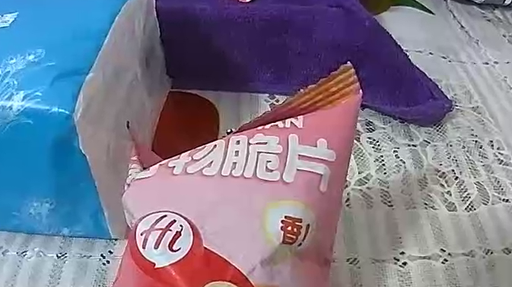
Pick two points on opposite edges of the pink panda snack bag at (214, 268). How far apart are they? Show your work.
Actual size ≈ 4.3 cm
Opposite edges: (122, 258), (327, 282)
Size in the image = √((327 - 122)² + (282 - 258)²) = 206 px
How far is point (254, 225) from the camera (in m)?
0.093
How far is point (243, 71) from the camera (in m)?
0.194
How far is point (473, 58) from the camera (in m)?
0.210
